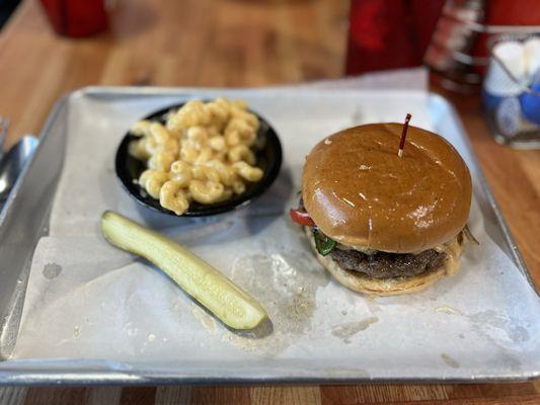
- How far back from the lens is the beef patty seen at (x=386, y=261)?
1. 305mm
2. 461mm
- 2
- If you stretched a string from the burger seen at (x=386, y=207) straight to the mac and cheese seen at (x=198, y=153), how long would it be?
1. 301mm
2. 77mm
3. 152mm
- 3
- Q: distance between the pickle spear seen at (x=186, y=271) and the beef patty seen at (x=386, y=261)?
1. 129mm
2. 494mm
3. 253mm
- 1
